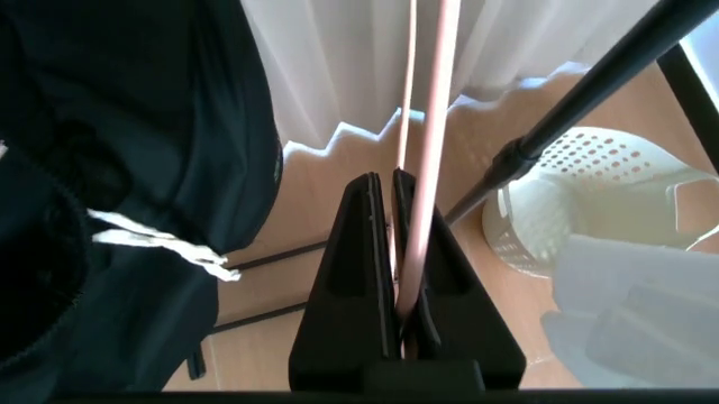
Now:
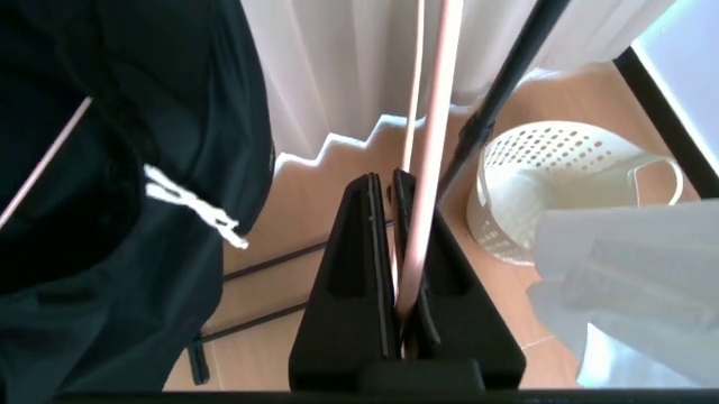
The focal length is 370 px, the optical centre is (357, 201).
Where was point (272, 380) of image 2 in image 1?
[270, 379]
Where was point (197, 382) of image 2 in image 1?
[193, 377]
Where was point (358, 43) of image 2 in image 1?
[378, 33]
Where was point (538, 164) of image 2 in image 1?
[564, 169]
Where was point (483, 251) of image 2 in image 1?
[498, 261]
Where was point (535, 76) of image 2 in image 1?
[567, 71]
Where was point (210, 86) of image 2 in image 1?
[195, 101]
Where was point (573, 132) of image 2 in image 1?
[608, 140]
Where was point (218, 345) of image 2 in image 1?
[217, 340]
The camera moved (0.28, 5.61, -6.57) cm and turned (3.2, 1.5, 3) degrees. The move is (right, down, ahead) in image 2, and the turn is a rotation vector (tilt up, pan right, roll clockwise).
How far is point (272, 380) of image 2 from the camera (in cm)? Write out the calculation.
Match in image 1: (270, 379)
Lens distortion: small
Corrected for the turn = (270, 379) rotated by (-3.2, -1.5, -3) degrees = (267, 411)
Shift in y = 411 - 380 = 31 px
Pixels from centre = 411 - 201 = 210 px
Depth = (focal length × move down - pixels from centre × move ahead) / shift = (370 × 5.61 - 210 × (-6.57)) / 31 = (2075.7 - (-1379.7)) / 31 = 3455.4 / 31 = 111.5 cm
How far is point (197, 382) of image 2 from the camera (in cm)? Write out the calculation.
Match in image 1: (193, 377)
Lens distortion: small
Corrected for the turn = (193, 377) rotated by (-3.2, -1.5, -3) degrees = (187, 414)
Shift in y = 414 - 382 = 32 px
Pixels from centre = 414 - 201 = 213 px
Depth = (focal length × move down - pixels from centre × move ahead) / shift = (370 × 5.61 - 213 × (-6.57)) / 32 = (2075.7 - (-1399.41)) / 32 = 3475.11 / 32 = 108.6 cm
